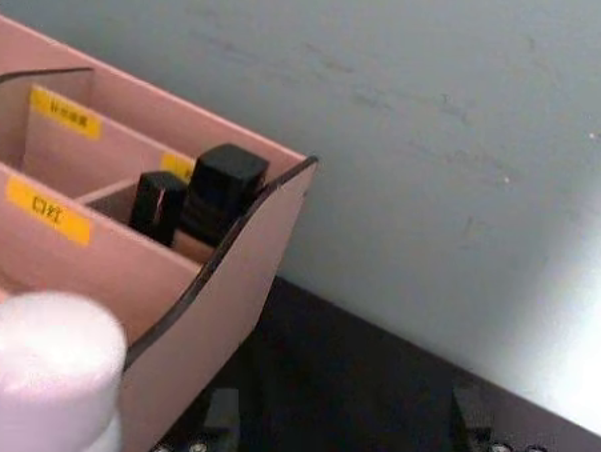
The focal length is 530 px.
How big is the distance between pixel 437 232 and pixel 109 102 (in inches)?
10.25

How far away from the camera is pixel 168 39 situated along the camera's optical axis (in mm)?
438

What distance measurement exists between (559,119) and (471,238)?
10.7 cm

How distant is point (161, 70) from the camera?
0.449m

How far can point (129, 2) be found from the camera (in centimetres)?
43.8

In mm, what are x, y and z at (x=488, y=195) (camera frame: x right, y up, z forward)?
(142, 23, 393)

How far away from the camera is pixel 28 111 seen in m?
0.320

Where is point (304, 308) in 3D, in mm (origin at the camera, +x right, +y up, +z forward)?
(3, -68, 428)

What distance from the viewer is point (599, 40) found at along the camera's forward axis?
337mm

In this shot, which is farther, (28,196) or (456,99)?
(456,99)

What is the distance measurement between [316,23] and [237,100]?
0.090m

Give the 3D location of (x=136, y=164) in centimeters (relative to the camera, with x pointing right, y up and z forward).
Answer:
(-9.4, 3.5, 30.6)

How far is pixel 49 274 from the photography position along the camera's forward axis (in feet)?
0.894

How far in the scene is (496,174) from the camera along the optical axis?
1.267 ft

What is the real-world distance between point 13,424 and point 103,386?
19 millimetres

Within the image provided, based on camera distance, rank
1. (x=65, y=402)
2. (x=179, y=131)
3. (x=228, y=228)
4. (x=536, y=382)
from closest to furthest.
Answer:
(x=65, y=402)
(x=228, y=228)
(x=179, y=131)
(x=536, y=382)

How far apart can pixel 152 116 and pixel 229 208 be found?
0.447 feet

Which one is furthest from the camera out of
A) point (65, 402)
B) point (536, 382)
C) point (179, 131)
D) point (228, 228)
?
point (536, 382)

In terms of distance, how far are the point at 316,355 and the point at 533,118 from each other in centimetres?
23.0

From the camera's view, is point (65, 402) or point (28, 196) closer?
point (65, 402)

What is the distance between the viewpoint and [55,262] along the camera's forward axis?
0.881ft

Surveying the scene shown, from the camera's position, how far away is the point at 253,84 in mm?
426

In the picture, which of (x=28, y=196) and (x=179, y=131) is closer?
(x=28, y=196)
